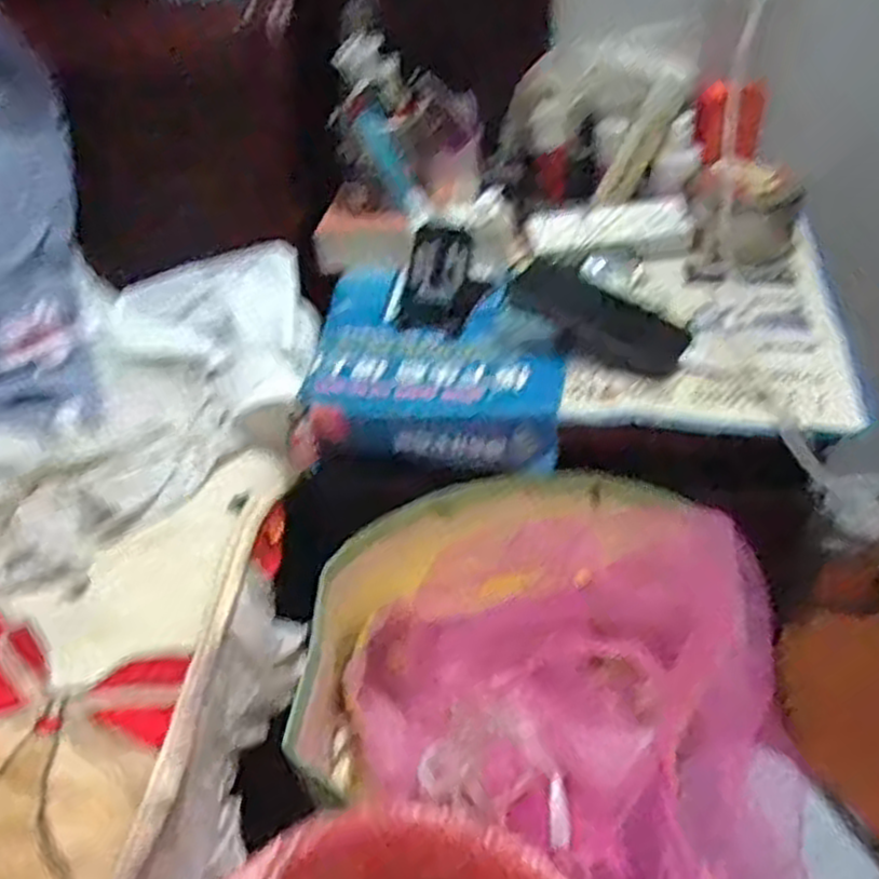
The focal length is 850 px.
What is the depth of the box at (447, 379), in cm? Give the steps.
Edge pixels: (302, 384), (564, 384)
Real size ≈ 23.8 cm
Apparent size = 564 - 302 = 262 px
Distance from the camera = focal length × real size / apparent size = 850 × 23.8 / 262 = 77.2 cm
